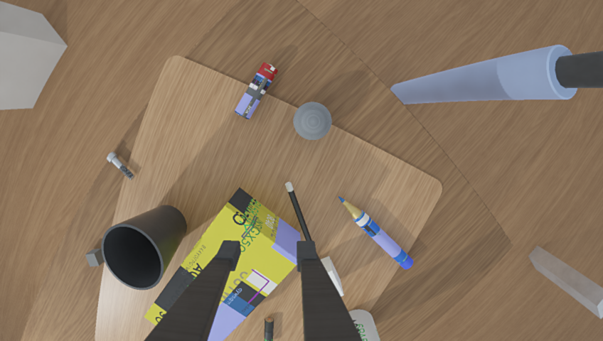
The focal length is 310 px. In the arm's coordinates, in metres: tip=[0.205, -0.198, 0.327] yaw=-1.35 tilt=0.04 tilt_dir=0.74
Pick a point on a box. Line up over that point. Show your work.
Box: at (253, 268)
Going straight down, the gripper lands at: (286, 166)
Offset right in the picture ≈ -0.036 m
Offset up in the picture ≈ -0.101 m
Picture right, in the arm's axes = (cos(yaw), sin(yaw)) = (cos(-1.35), sin(-1.35)) = (0.219, -0.976)
Picture up, in the arm's axes = (-sin(yaw), cos(yaw)) = (0.976, 0.219)
Move = offset right × picture right + offset up × picture up = -0.036 × (0.219, -0.976) + (-0.101) × (0.976, 0.219) = (-0.106, 0.013) m
New position = tip + move = (0.205, -0.198) + (-0.106, 0.013) = (0.099, -0.185) m
Distance to move = √((-0.106)² + 0.013²) = 0.107 m
Lined up before the move (within 0.02 m)? 0.107 ≥ 0.02, so no
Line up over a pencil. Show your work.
Pencil: at (298, 211)
Going straight down, the gripper lands at: (286, 166)
Offset right in the picture ≈ 0.015 m
Offset up in the picture ≈ -0.058 m
Picture right, in the arm's axes = (cos(yaw), sin(yaw)) = (cos(-1.35), sin(-1.35)) = (0.219, -0.976)
Picture up, in the arm's axes = (-sin(yaw), cos(yaw)) = (0.976, 0.219)
Move = offset right × picture right + offset up × picture up = 0.015 × (0.219, -0.976) + (-0.058) × (0.976, 0.219) = (-0.053, -0.027) m
New position = tip + move = (0.205, -0.198) + (-0.053, -0.027) = (0.152, -0.225) m
Distance to move = √((-0.053)² + (-0.027)²) = 0.059 m
Lined up before the move (within 0.02 m)? 0.059 ≥ 0.02, so no
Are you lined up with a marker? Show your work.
Marker: at (378, 234)
Going straight down, the gripper lands at: (286, 166)
Offset right in the picture ≈ 0.121 m
Offset up in the picture ≈ -0.089 m
Picture right, in the arm's axes = (cos(yaw), sin(yaw)) = (cos(-1.35), sin(-1.35)) = (0.219, -0.976)
Picture up, in the arm's axes = (-sin(yaw), cos(yaw)) = (0.976, 0.219)
Move = offset right × picture right + offset up × picture up = 0.121 × (0.219, -0.976) + (-0.089) × (0.976, 0.219) = (-0.060, -0.138) m
New position = tip + move = (0.205, -0.198) + (-0.060, -0.138) = (0.145, -0.336) m
Distance to move = √((-0.060)² + (-0.138)²) = 0.150 m
Lined up (within 0.02 m)? 0.150 ≥ 0.02, so no
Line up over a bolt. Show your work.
Bolt: at (119, 165)
Going straight down, the gripper lands at: (286, 166)
Offset right in the picture ≈ -0.234 m
Offset up in the picture ≈ 0.005 m
Picture right, in the arm's axes = (cos(yaw), sin(yaw)) = (cos(-1.35), sin(-1.35)) = (0.219, -0.976)
Picture up, in the arm's axes = (-sin(yaw), cos(yaw)) = (0.976, 0.219)
Move = offset right × picture right + offset up × picture up = -0.234 × (0.219, -0.976) + 0.005 × (0.976, 0.219) = (-0.046, 0.229) m
New position = tip + move = (0.205, -0.198) + (-0.046, 0.229) = (0.159, 0.031) m
Distance to move = √((-0.046)² + 0.229²) = 0.234 m
Lined up before the move (within 0.02 m)? 0.234 ≥ 0.02, so no
